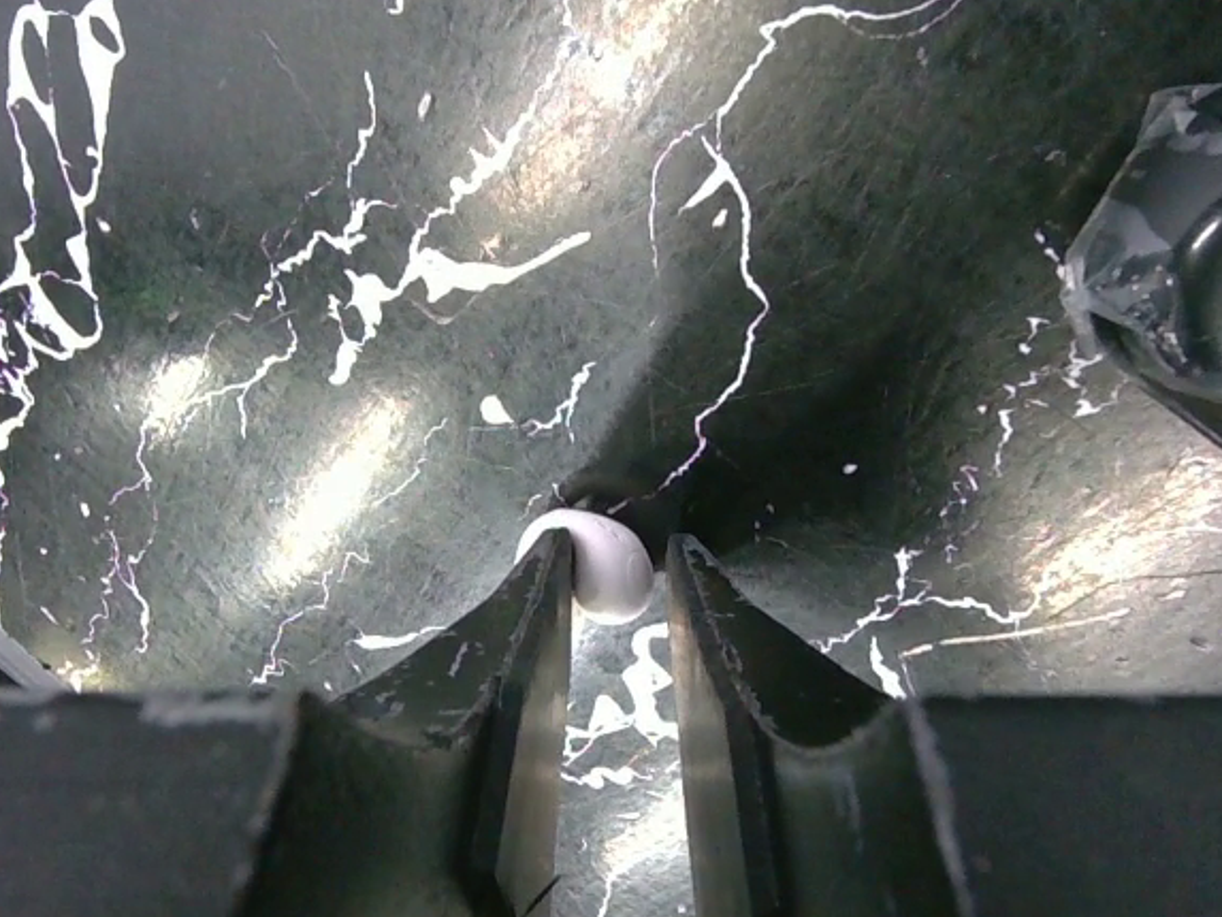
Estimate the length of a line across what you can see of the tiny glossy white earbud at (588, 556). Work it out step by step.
True span ≈ 2.5 cm
Edges: (542, 517), (648, 606)
Span in pixels = sqrt((648 - 542)^2 + (606 - 517)^2) = 138 px
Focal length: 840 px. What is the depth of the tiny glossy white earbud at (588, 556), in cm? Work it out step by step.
Depth = focal length * true span / span in pixels = 840 * 2.5 / 138 = 15.2 cm
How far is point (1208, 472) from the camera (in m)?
0.114
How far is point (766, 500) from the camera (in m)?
0.141
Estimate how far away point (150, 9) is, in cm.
14.3
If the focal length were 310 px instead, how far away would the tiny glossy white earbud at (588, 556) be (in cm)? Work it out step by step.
Depth = focal length * true span / span in pixels = 310 * 2.5 / 138 = 5.6 cm
